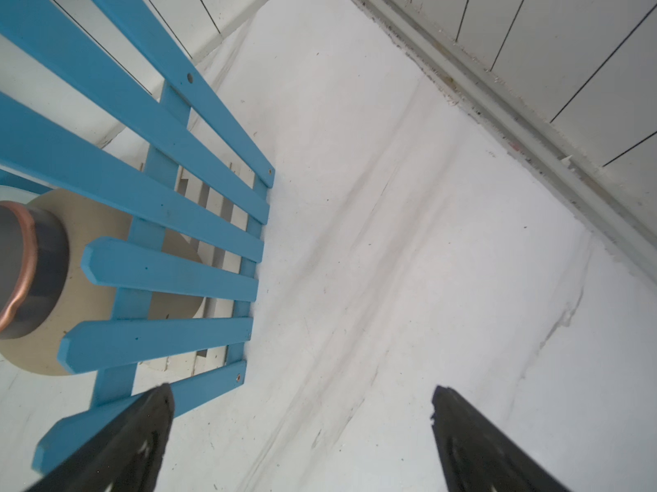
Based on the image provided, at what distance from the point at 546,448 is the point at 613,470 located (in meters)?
0.037

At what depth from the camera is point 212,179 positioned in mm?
196

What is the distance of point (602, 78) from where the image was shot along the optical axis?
0.238m

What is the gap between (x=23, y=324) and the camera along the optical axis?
0.132 m

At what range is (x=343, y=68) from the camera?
1.017 ft

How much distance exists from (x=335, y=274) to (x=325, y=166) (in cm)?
10.7

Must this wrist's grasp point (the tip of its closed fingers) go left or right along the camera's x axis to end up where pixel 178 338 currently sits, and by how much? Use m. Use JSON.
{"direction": "left", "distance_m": 0.088}

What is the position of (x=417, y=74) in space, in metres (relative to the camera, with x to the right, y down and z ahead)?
(0.090, -0.163, 0.292)

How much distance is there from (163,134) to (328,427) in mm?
242

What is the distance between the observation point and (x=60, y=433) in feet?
0.344

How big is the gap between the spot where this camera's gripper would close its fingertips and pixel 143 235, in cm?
12.2

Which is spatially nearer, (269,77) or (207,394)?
(207,394)

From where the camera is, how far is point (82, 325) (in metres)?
0.113

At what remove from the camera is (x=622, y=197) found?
268 mm

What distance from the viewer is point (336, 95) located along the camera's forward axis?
0.304 meters

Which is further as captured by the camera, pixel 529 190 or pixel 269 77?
pixel 269 77

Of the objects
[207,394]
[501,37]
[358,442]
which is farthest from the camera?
[501,37]

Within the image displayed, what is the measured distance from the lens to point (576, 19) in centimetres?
23.6

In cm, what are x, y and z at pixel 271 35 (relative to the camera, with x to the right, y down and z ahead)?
(-7.3, -24.6, 33.9)

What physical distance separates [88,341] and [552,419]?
0.972 ft

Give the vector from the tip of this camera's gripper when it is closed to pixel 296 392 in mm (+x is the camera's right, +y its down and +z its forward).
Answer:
(-21, 73, 153)

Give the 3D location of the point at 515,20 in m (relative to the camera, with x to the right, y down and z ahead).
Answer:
(0.167, -0.190, 0.267)

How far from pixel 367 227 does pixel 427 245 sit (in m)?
0.055

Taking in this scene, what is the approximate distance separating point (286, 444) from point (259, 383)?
53 millimetres

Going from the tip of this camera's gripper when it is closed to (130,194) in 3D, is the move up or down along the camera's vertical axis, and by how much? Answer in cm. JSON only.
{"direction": "up", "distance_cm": 7.5}

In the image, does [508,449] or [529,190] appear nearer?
[508,449]

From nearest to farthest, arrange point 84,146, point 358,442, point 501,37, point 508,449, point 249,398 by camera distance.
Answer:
point 508,449 → point 84,146 → point 358,442 → point 249,398 → point 501,37
